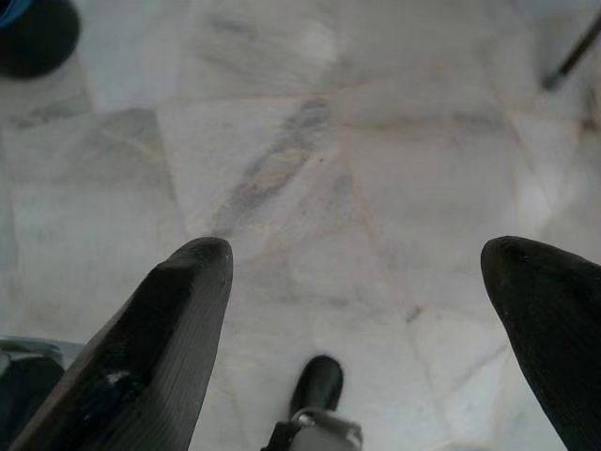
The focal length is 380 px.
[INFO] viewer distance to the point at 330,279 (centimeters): 64.4
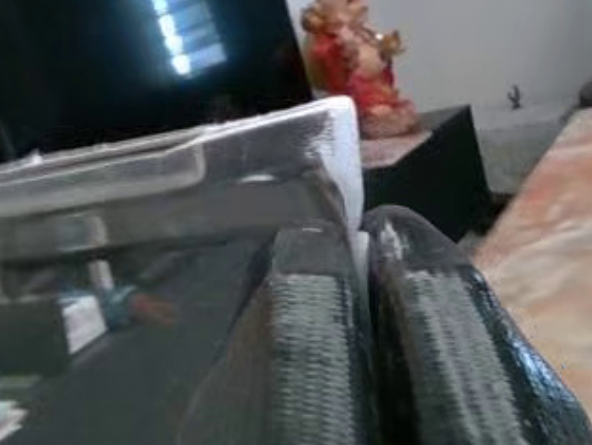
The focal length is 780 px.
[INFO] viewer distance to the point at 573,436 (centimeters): 6.2
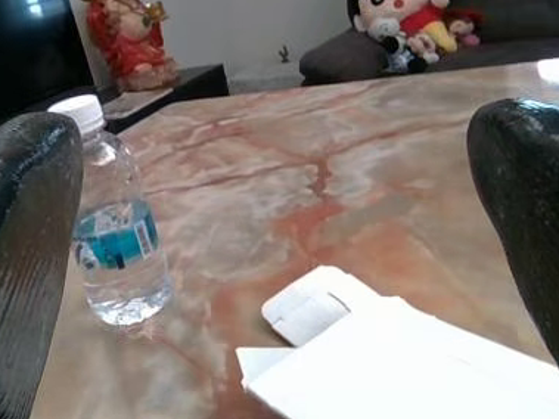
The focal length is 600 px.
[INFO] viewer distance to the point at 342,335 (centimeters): 25.6
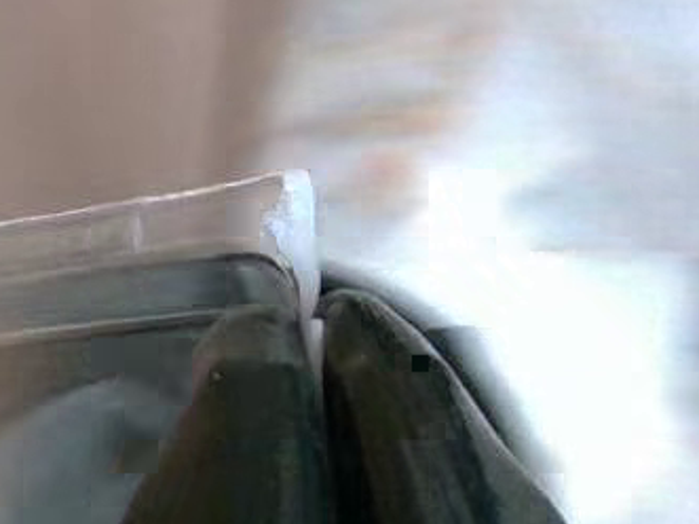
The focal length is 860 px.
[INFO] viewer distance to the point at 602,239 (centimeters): 86.4
